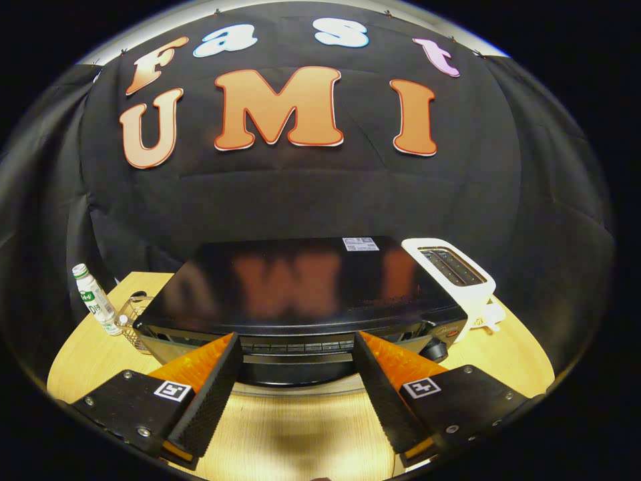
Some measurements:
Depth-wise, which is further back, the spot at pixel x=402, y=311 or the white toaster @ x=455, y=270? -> The white toaster @ x=455, y=270 is further.
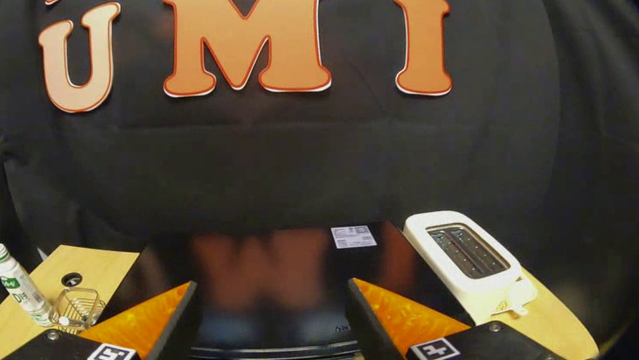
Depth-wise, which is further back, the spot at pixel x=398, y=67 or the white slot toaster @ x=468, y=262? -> The spot at pixel x=398, y=67 is further.
